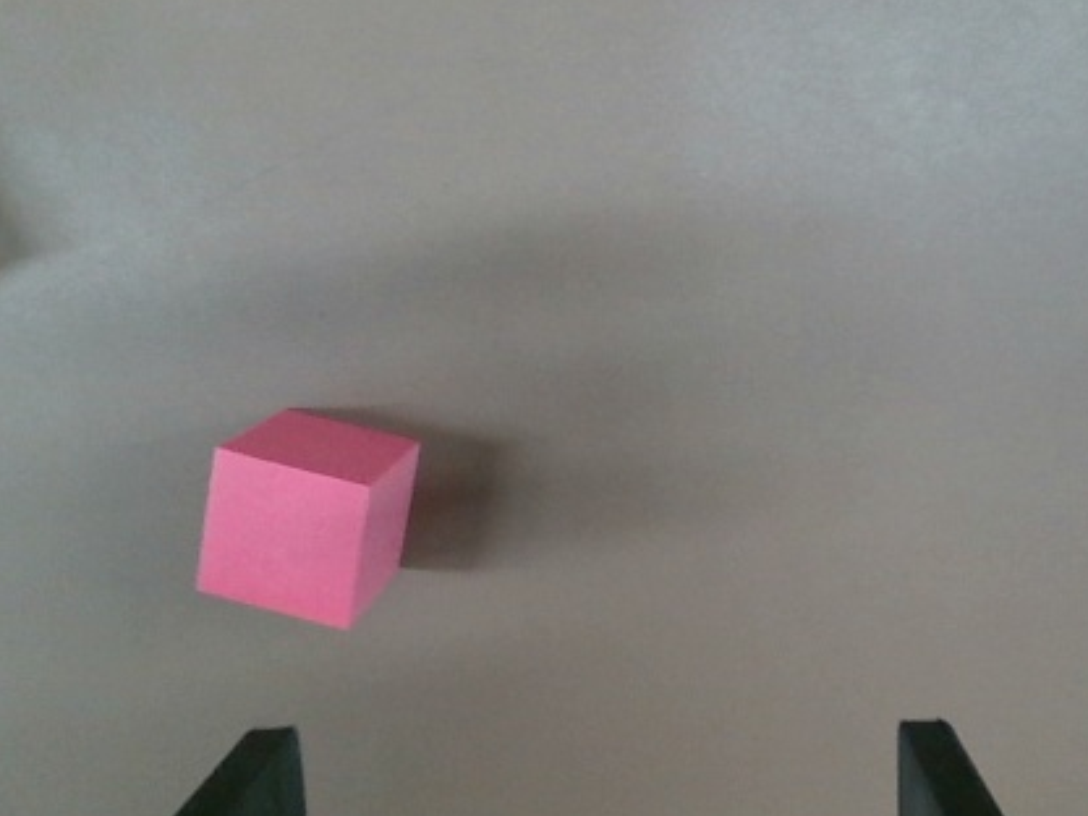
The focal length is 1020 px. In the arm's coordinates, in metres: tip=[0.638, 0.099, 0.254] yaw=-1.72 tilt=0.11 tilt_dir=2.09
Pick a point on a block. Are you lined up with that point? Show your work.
Block: at (307, 508)
Spot straight below the gripper: (694, 396)
Offset right in the picture ≈ -0.141 m
Offset up in the picture ≈ -0.031 m
Picture right, in the arm's axes = (cos(yaw), sin(yaw)) = (cos(-1.72), sin(-1.72)) = (-0.149, -0.989)
Picture up, in the arm's axes = (-sin(yaw), cos(yaw)) = (0.989, -0.149)
Move = offset right · picture right + offset up · picture up = -0.141 · (-0.149, -0.989) + (-0.031) · (0.989, -0.149) = (-0.010, 0.144) m
Goal = tip + move = (0.638, 0.099) + (-0.010, 0.144) = (0.628, 0.243) m
Length of the move = √((-0.010)² + 0.144²) = 0.144 m
Lined up (within 0.02 m)? 0.144 ≥ 0.02, so no
